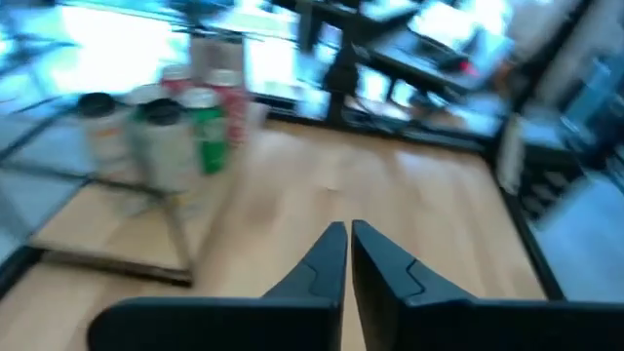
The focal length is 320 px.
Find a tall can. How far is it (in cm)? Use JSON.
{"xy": [168, 131], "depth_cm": 33.2}
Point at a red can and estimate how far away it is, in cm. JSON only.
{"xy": [224, 81], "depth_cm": 47.3}
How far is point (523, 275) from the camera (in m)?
0.489
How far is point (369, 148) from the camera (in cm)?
67.5
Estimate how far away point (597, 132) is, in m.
0.686
